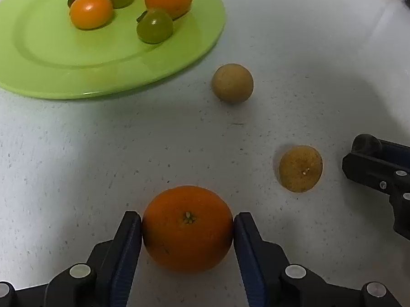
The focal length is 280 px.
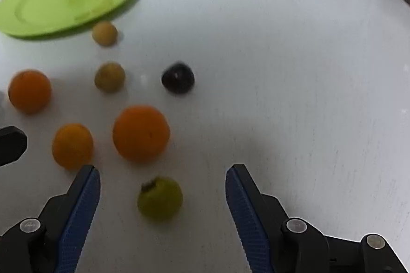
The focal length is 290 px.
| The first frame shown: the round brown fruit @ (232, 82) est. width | 0.03 meters |
